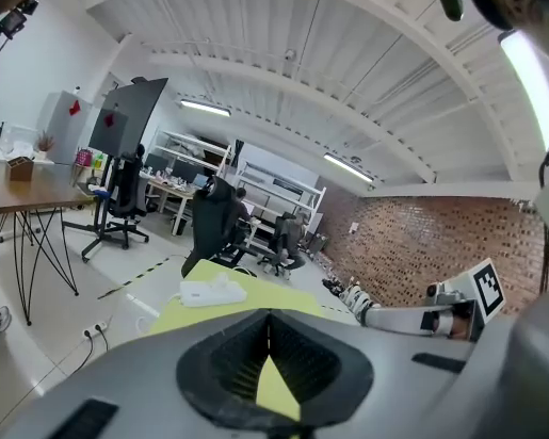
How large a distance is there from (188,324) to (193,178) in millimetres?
3237

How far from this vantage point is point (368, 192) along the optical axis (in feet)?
13.48

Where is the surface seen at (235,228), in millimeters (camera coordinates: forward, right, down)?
(2424, -605, 135)

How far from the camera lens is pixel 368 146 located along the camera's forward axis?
2.61 m

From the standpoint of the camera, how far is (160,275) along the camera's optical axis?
1385mm

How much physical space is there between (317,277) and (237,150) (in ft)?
17.41

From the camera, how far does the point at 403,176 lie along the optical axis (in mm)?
2983

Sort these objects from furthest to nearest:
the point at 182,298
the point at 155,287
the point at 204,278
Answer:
the point at 155,287
the point at 204,278
the point at 182,298

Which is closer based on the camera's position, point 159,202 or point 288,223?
point 288,223

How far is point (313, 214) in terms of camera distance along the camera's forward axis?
12.198 ft

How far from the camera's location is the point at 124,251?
1372 millimetres

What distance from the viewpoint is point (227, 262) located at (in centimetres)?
138.1

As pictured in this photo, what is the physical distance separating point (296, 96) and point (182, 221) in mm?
2723

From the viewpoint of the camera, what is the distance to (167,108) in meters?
3.08

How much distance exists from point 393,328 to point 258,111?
154.99 inches

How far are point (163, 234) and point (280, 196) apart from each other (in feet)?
8.20

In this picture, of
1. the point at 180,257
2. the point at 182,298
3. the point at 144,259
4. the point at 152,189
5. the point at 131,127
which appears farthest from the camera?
the point at 152,189

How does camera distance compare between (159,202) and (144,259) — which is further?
(159,202)

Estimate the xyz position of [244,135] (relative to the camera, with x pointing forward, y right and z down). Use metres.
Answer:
(3.797, -0.724, -2.105)

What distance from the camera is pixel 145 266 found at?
1374 mm

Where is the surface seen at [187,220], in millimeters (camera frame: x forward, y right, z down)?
(2785, -1632, -10)

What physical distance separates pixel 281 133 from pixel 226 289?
3.78 metres

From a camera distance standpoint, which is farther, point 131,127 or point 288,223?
point 288,223
